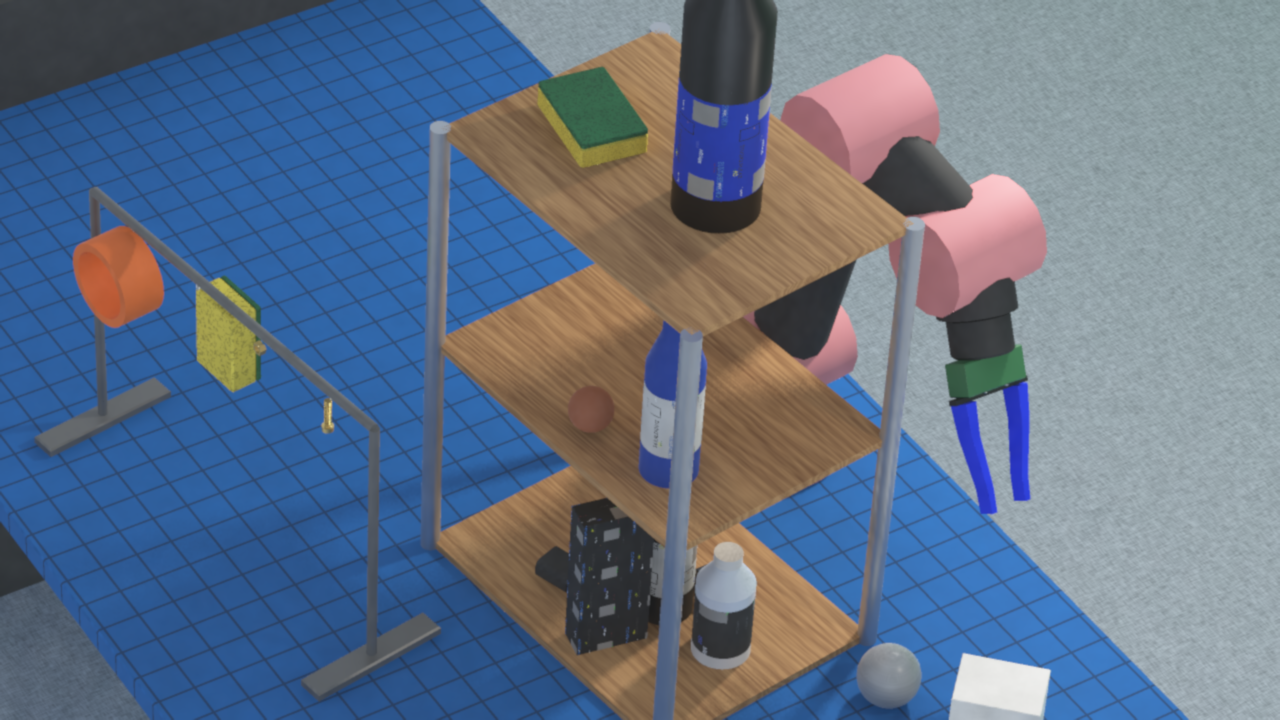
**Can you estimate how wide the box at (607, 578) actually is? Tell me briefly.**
roughly 0.09 m

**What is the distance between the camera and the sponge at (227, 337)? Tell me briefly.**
Depth: 4.56 m.

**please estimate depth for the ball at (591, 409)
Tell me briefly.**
Close to 4.44 m.

